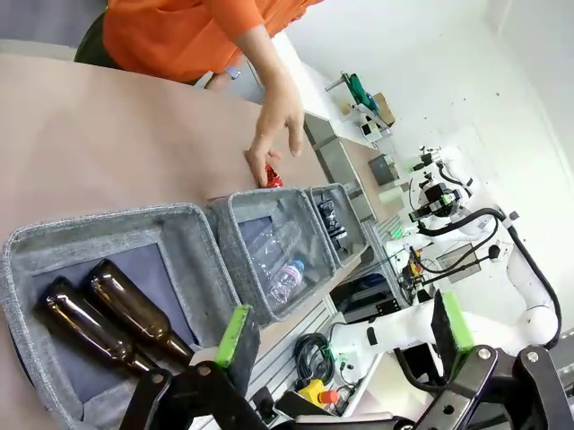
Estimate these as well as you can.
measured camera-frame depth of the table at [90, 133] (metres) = 0.4
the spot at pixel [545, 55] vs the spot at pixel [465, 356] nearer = spot at pixel [465, 356]
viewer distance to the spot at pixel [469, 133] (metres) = 2.8
